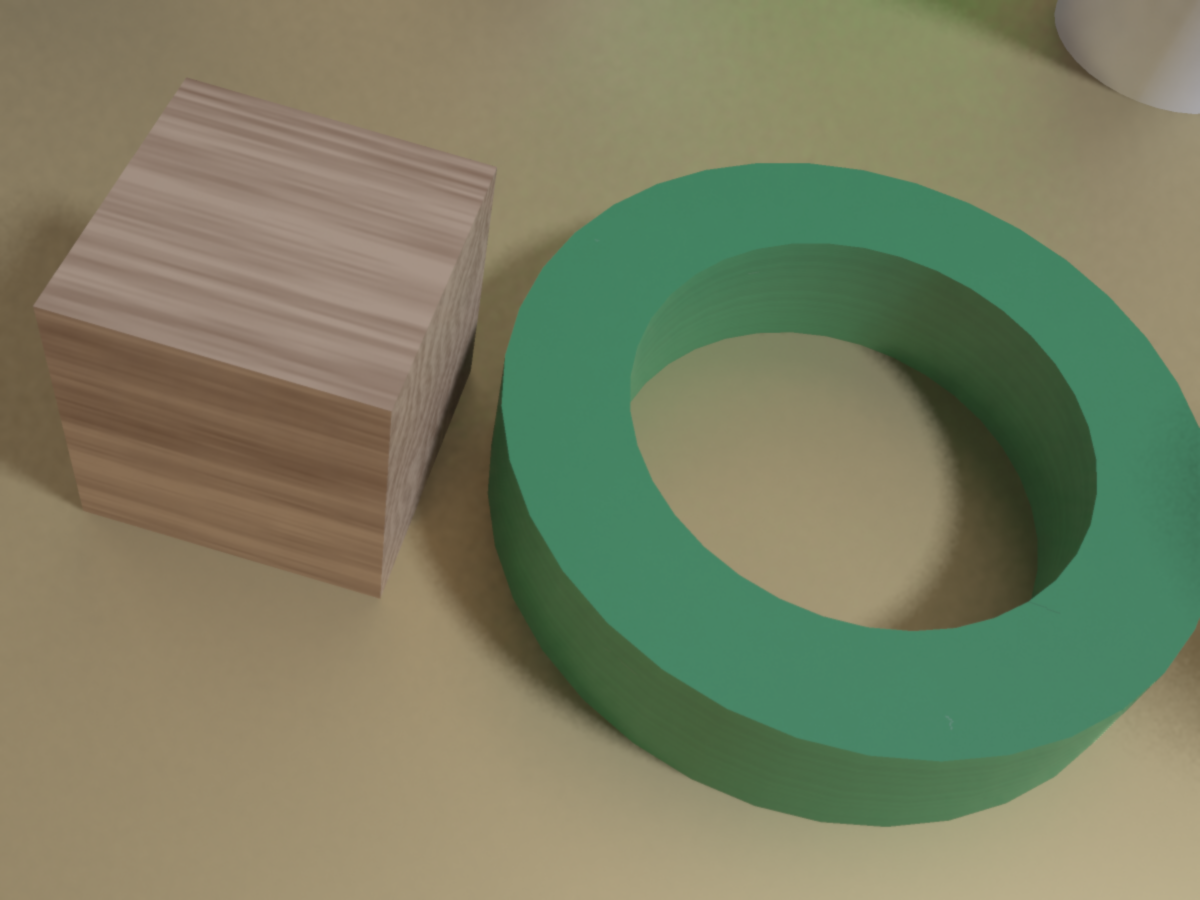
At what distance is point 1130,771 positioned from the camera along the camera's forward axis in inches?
8.95

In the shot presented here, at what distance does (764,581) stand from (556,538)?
4.6cm

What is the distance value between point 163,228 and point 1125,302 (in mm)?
188

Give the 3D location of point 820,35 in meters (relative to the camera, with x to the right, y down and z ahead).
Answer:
(0.049, -0.093, 0.325)

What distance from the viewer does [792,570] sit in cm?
24.0

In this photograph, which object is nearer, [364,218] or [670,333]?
[364,218]

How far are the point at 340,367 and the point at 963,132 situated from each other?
177mm

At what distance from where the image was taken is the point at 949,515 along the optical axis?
0.25 meters

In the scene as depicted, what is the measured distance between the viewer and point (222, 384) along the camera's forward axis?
190 millimetres

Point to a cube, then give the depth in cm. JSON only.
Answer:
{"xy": [269, 333], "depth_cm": 19.0}

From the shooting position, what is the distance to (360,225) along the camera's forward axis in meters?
0.20

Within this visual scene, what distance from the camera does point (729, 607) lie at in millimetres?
205

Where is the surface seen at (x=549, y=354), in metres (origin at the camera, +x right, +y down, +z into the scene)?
(-0.008, -0.015, 0.227)

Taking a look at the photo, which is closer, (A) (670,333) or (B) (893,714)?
(B) (893,714)

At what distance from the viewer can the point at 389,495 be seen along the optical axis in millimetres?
204

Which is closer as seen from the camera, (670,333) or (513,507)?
(513,507)

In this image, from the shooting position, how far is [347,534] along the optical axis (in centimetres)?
21.2

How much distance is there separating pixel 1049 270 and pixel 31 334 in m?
0.18
